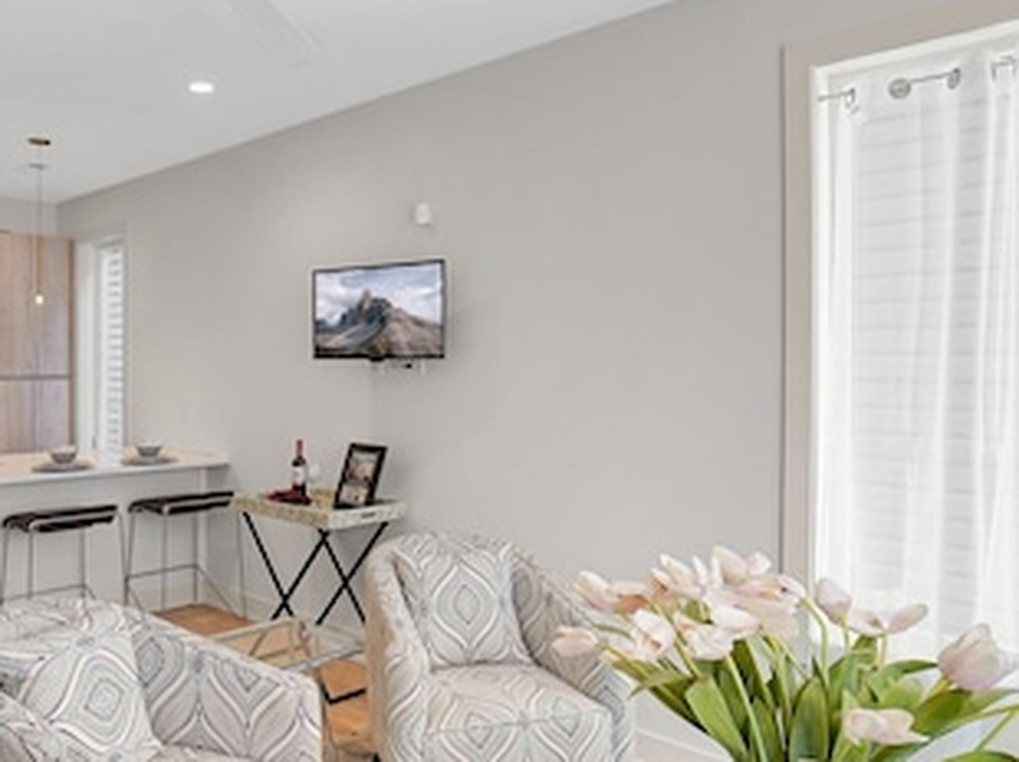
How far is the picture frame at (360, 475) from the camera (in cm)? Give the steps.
Opposite edges: (368, 442), (352, 509)
True size ≈ 32.5 cm
Size in the image = √((368 − 352)² + (509 − 442)²) = 69 px
Focal length ≈ 890 px
Distance = focal length × true size ÷ size in the image = 890 × 32.5 ÷ 69 = 419.2 cm
